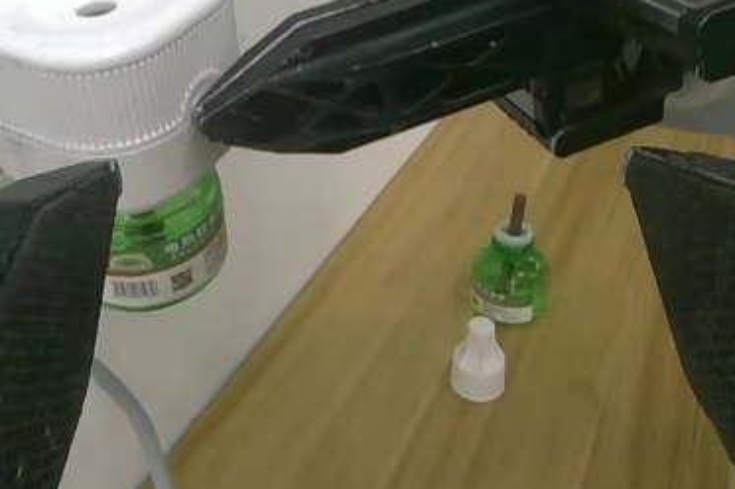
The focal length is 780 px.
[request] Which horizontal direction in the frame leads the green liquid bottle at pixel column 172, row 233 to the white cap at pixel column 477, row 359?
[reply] right
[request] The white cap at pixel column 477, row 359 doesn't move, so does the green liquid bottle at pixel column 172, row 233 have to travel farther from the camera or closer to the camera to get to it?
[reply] farther
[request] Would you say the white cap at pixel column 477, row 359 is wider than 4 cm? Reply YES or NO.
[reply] NO
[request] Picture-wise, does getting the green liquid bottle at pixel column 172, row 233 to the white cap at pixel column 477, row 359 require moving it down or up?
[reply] down
